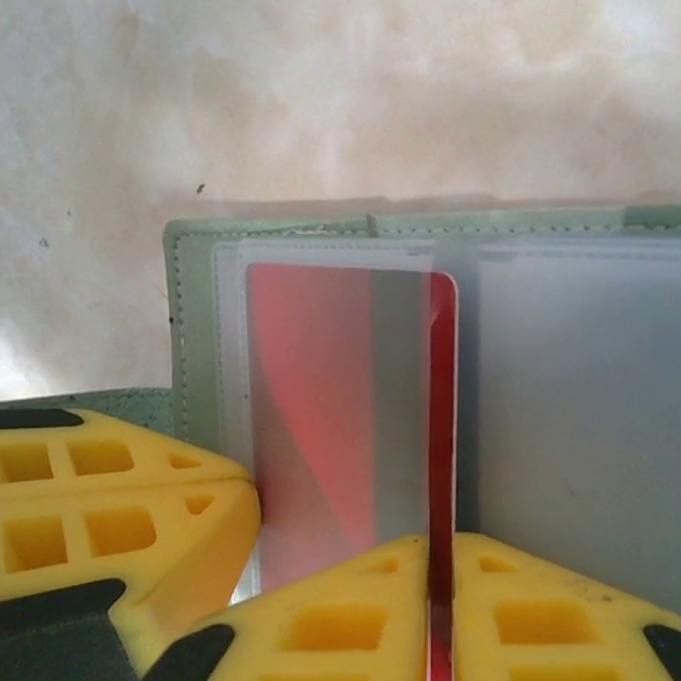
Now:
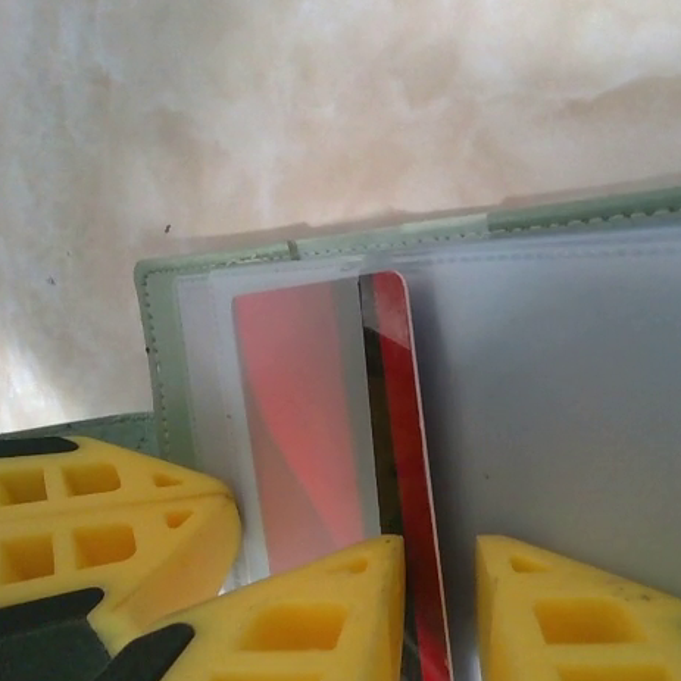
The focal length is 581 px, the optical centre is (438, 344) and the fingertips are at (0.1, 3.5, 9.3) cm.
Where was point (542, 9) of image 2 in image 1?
out of view
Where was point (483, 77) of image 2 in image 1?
[621, 31]
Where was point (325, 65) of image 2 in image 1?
[420, 11]
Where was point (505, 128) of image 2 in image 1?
[645, 90]
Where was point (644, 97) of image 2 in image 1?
out of view
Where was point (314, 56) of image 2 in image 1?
[405, 1]
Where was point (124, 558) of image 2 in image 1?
[143, 546]
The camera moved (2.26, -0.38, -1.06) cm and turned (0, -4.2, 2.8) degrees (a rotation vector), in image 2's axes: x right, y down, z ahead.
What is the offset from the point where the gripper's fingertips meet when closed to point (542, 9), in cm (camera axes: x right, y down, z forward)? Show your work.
Same point in image 1: out of view, so can't triangulate
Depth by eye ~ 8.2 cm
Right of the camera = (x - centre x) * depth / focal length = (542 - 438) * 8.2 / 581 = 1.5 cm
Down from the camera = (y - centre y) * depth / focal length = (9 - 344) * 8.2 / 581 = -4.7 cm
Offset = (right, down, depth) - fingertips = (1.5, -4.7, 8.2) - (0.1, 3.5, 9.3) = (1.4, -8.2, -1.1) cm
Between the fingers? no
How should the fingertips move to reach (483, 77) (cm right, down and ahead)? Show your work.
Same point in image 1: (621, 31)
Lens distortion: small
Without the rotation = (621, 31) rotated by (0, 4.2, -2.8) degrees = (653, 13)
Parallax in x = 653 - 483 = 170 px
Pixels from centre = 653 - 438 = 215 px
Depth = (focal length * move right - pixels from centre * move ahead) / parallax = (581 * 2.26 - 215 * (-1.06)) / 170 = (1313.06 - (-227.9)) / 170 = 1540.96 / 170 = 9.1 cm
Right of the camera = (x - centre x) * depth / focal length = (483 - 438) * 9.1 / 581 = 0.7 cm
Down from the camera = (y - centre y) * depth / focal length = (77 - 344) * 9.1 / 581 = -4.2 cm
Offset = (right, down, depth) - fingertips = (0.7, -4.2, 9.1) - (0.1, 3.5, 9.3) = (0.6, -7.7, -0.2) cm
Between the fingers? no
